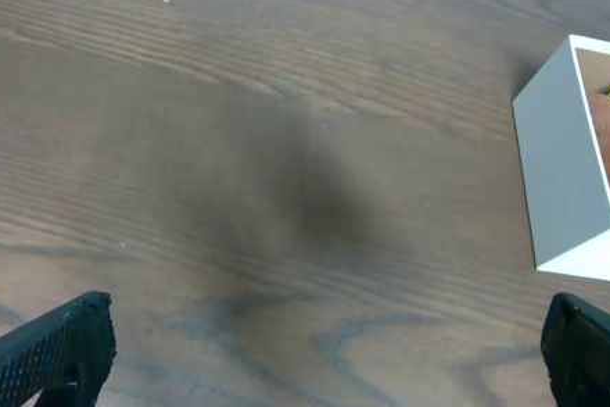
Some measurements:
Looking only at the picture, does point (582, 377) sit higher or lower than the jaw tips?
lower

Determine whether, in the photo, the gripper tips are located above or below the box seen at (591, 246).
below

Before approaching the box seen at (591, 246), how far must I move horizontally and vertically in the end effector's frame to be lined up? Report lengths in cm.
right: 20 cm / down: 14 cm

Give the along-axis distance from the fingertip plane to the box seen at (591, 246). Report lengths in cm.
21 cm

